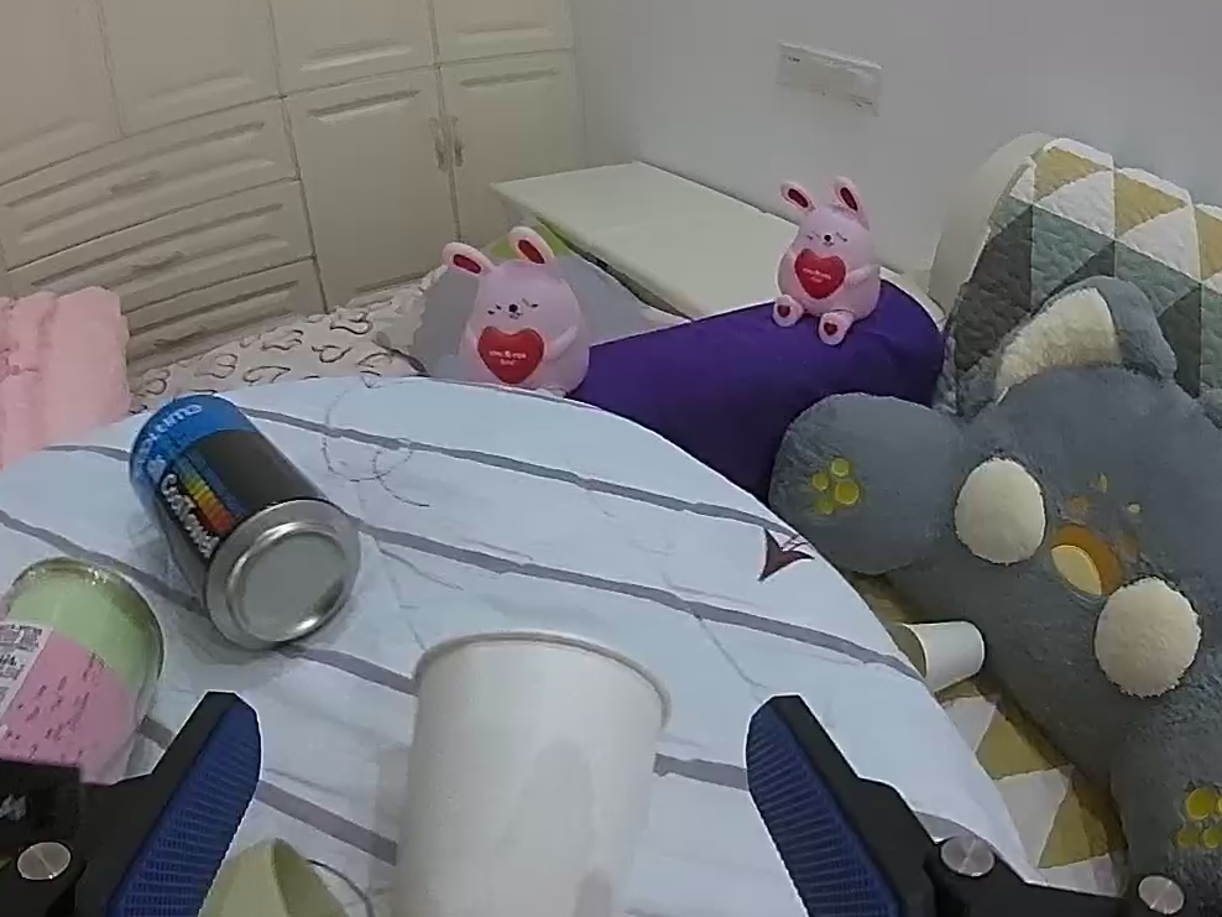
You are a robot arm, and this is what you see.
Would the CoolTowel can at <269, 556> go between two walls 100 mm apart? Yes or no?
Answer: Yes
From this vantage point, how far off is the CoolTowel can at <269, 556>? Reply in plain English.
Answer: 255 mm, roughly.
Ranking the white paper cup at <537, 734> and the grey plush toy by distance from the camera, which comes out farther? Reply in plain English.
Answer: The grey plush toy is farther.
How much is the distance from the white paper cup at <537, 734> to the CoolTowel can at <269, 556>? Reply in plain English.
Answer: Roughly 128 mm in a straight line.
